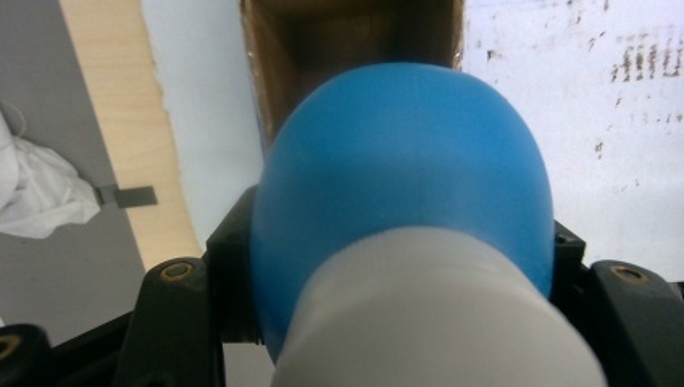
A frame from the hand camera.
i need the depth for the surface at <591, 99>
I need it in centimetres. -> Close to 32.5 centimetres.
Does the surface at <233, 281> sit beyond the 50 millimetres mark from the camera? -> yes
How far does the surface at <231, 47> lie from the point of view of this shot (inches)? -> Depth: 12.5 inches.
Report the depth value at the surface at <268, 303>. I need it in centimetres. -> Roughly 8.6 centimetres.
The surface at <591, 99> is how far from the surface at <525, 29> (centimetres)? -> It comes to 9.3 centimetres.
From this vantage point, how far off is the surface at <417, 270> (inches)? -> It's roughly 2.4 inches from the lens.
